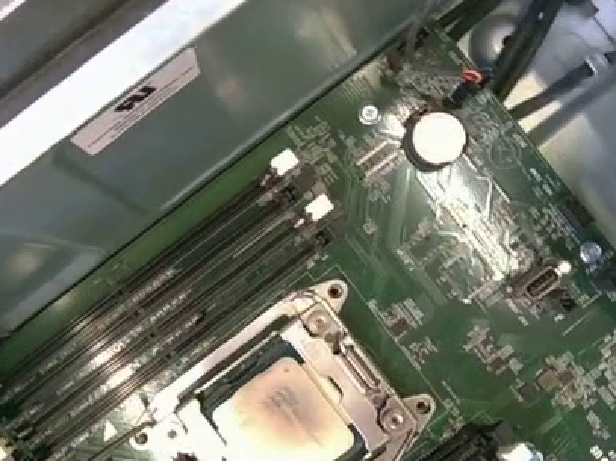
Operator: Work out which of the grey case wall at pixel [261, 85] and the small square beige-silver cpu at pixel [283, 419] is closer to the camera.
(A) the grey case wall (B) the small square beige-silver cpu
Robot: (A)
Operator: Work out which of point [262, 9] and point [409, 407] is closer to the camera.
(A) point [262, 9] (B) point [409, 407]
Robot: (A)
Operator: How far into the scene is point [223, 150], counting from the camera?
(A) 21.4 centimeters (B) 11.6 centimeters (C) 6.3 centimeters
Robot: (A)
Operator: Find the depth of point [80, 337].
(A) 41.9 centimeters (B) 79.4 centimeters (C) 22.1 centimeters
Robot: (C)
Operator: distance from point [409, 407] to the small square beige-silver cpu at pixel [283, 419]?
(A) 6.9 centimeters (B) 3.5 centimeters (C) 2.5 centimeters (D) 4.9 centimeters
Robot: (D)
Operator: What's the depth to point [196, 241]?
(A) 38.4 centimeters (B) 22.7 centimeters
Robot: (B)
